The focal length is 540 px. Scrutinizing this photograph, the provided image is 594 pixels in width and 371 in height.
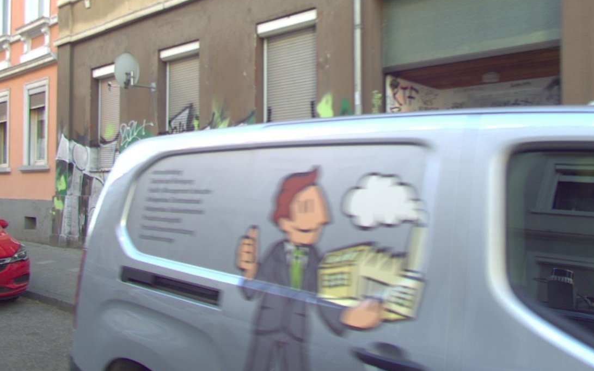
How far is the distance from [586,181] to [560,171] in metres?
0.12

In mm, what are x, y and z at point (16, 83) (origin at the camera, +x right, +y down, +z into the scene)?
(-7075, -2499, 13515)

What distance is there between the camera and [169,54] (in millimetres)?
9428

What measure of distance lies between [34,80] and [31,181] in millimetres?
2345

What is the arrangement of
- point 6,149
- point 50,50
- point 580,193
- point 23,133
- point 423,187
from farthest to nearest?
point 6,149
point 23,133
point 50,50
point 423,187
point 580,193

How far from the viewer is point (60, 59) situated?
11.8 metres

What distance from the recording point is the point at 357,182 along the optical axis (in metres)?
1.88

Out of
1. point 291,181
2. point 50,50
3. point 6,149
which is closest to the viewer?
point 291,181

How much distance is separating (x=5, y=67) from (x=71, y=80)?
11.4 feet

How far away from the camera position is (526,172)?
4.28 ft

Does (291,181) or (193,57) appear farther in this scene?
(193,57)

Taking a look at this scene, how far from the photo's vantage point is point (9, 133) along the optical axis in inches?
542

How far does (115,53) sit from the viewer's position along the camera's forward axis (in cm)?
1053

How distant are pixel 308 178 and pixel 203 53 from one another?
7.41m

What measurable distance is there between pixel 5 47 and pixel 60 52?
3.02 metres

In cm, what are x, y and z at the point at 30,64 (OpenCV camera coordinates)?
(-632, -279, 1270)

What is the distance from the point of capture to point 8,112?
45.1ft

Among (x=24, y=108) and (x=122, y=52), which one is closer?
(x=122, y=52)

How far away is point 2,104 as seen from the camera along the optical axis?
14.2 m

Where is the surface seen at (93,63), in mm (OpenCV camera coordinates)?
(-4172, -2430, 11032)

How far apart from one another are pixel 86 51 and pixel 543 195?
450 inches

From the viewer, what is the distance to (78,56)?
11496 millimetres

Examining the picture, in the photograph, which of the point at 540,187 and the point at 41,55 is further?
the point at 41,55
